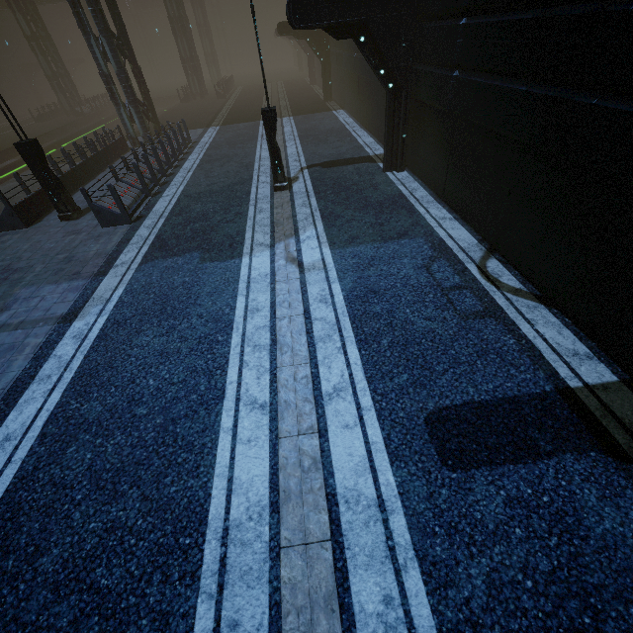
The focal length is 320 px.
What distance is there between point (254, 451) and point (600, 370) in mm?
5137

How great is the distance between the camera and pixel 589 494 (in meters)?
3.51

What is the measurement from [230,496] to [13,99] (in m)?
63.4

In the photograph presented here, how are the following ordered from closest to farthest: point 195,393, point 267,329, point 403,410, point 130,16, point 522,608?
point 522,608
point 403,410
point 195,393
point 267,329
point 130,16

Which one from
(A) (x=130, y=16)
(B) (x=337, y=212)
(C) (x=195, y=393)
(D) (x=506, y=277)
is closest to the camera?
(C) (x=195, y=393)

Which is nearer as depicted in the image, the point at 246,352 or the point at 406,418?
the point at 406,418

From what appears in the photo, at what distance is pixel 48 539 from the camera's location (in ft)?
12.1

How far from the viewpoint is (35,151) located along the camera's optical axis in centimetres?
983

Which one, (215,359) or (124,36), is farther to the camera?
(124,36)

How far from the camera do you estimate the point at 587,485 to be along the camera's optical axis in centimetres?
358

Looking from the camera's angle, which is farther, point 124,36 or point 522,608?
point 124,36

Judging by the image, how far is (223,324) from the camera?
6.24m

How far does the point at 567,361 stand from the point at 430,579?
12.2 ft

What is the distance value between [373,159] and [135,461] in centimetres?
1308

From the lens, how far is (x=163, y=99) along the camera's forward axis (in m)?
40.6

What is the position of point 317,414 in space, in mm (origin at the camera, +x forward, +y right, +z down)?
(4590, 22, 1427)

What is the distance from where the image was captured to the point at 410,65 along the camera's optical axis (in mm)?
9602

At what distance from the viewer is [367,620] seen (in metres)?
2.95

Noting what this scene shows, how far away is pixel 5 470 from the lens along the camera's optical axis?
4.39 m

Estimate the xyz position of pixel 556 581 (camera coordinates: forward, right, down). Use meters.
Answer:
(3.01, 2.28, 2.52)

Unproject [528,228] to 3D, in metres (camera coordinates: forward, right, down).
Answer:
(6.09, 4.08, -1.69)

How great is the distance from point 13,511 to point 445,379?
19.7ft

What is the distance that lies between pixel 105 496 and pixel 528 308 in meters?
7.19
